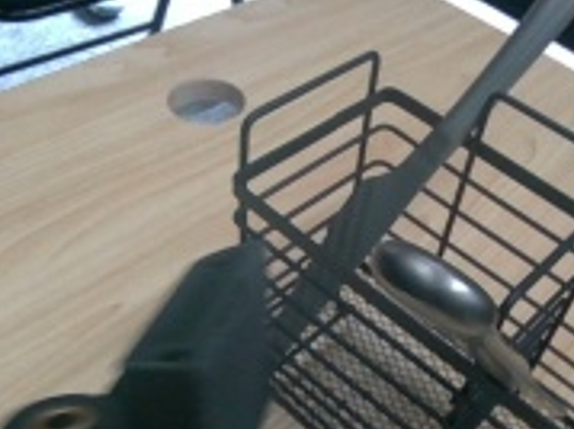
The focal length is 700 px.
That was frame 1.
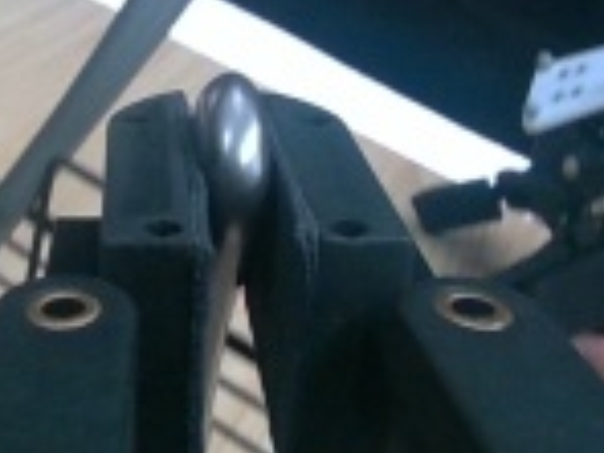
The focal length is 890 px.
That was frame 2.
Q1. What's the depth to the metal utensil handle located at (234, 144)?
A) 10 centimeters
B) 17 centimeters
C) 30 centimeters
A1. A

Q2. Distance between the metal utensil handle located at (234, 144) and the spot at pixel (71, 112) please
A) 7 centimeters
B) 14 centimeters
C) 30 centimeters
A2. B

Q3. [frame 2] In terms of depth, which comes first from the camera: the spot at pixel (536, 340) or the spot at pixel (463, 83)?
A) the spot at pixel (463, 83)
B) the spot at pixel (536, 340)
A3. B

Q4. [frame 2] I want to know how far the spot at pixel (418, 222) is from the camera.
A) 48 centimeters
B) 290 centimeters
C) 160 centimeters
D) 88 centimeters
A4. A

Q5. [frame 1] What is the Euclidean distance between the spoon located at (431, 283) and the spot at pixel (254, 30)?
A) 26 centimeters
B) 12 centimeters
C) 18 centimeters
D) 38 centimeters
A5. D

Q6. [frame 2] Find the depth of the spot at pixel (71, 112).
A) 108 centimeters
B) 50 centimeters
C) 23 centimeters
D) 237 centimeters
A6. C

